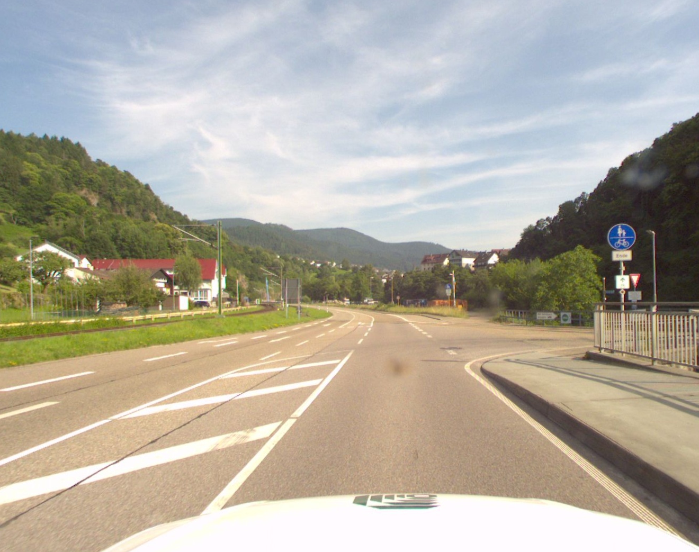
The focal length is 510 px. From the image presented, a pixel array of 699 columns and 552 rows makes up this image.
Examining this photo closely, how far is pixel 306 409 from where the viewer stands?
759cm

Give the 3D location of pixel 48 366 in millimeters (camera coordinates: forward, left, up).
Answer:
(14749, 8195, -2482)

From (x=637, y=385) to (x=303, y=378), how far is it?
636 centimetres

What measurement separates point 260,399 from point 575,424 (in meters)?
4.97

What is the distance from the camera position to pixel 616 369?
9.36m

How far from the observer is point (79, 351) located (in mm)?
17317

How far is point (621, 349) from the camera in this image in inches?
426

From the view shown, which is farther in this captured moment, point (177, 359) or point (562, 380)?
point (177, 359)

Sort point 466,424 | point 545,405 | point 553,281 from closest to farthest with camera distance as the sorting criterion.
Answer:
point 466,424
point 545,405
point 553,281

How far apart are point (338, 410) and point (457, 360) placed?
265 inches

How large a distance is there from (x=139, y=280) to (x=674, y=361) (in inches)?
2546

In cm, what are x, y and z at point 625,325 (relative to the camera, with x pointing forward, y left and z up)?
(1080, -609, -108)

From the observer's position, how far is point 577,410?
592 centimetres

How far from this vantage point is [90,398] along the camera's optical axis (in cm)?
917

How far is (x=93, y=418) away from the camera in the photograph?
24.4ft

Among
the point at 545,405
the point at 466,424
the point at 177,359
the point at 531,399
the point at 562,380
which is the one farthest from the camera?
the point at 177,359

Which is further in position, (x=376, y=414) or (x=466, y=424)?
(x=376, y=414)

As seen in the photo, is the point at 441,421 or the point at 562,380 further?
the point at 562,380

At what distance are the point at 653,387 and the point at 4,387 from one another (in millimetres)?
11893

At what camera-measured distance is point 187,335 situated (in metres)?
25.8

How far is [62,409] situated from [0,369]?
23.5ft

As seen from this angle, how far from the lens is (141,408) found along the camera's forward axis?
804 cm

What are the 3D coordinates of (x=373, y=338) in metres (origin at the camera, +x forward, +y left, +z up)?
(22.91, -1.18, -2.81)
